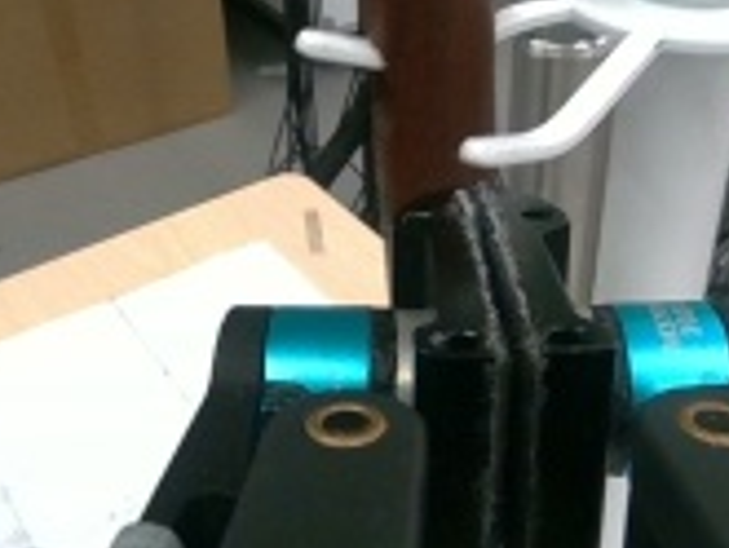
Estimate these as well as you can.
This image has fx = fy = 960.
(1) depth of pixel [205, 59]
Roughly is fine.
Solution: 219 centimeters
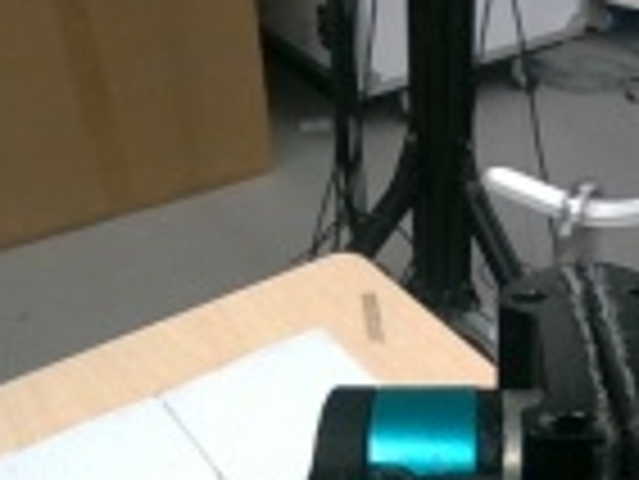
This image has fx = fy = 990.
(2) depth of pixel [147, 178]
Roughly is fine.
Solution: 219 centimeters
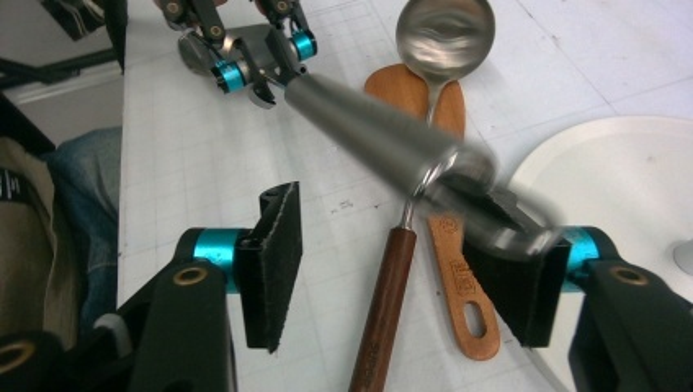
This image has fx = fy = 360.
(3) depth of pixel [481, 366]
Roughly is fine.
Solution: 19 centimeters
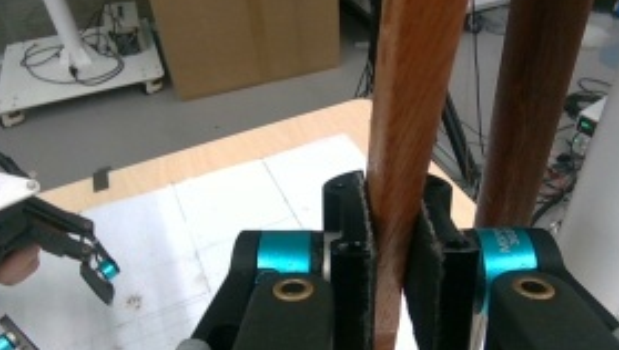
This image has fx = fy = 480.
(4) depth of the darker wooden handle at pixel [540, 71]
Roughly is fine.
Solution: 11 centimeters
